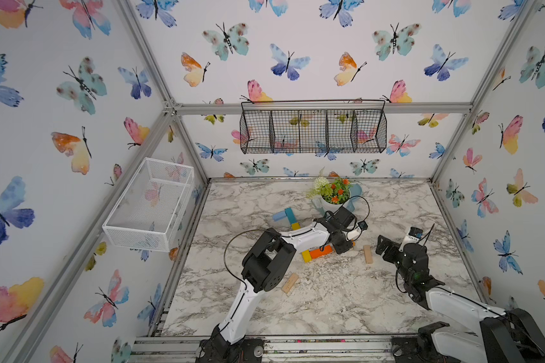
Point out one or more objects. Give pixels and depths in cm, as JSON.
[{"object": "artificial green orange plant", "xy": [338, 191], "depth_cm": 98.4}]
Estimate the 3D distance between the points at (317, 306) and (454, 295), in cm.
44.3
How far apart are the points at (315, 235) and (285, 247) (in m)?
0.136
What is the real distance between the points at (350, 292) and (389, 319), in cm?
15.6
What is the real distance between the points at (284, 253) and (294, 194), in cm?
64.3
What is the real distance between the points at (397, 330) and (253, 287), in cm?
52.9
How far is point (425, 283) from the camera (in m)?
0.677
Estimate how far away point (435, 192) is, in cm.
125.1
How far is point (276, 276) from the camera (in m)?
0.566
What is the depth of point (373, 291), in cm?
88.1
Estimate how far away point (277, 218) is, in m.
1.081
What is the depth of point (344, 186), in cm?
96.0
